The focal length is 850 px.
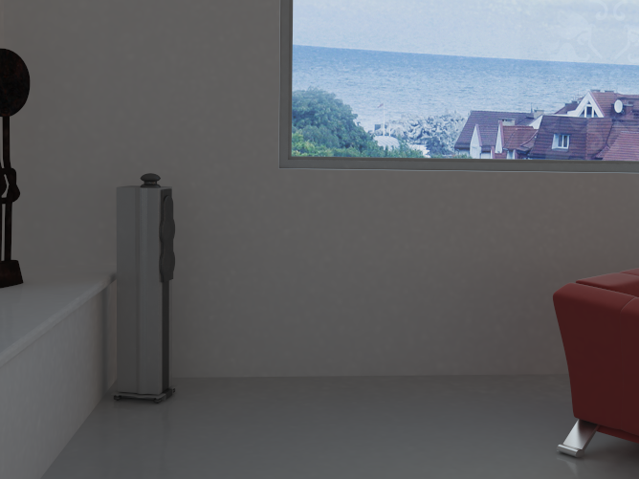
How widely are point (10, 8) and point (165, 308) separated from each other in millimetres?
1858

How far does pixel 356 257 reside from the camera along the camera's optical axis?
16.1 feet

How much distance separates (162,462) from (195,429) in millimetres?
403

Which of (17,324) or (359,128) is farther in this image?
(359,128)

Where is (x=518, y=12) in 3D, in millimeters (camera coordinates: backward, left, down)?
(-4873, -1175, -1336)

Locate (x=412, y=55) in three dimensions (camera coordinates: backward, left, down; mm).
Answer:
(-4893, -545, -1075)

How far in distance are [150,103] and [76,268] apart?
990 millimetres

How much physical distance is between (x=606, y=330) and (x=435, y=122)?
1.80m

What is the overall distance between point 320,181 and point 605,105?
5.80 feet

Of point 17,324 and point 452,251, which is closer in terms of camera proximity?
point 17,324

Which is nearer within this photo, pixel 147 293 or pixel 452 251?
pixel 147 293

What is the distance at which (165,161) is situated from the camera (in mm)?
4813

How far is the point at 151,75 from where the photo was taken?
4757 millimetres

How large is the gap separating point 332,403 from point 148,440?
983 millimetres

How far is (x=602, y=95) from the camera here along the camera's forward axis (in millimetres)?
4941

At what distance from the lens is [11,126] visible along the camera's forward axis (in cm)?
478

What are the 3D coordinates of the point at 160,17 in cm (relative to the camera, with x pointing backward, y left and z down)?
(-472, 88, -123)

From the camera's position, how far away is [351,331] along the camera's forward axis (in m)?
4.96

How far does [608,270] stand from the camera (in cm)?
494

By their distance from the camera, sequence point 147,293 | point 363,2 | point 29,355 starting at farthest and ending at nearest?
point 363,2, point 147,293, point 29,355

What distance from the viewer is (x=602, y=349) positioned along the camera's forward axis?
3.66 metres

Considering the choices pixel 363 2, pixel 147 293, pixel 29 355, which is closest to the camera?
pixel 29 355

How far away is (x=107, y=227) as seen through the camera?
15.9 ft
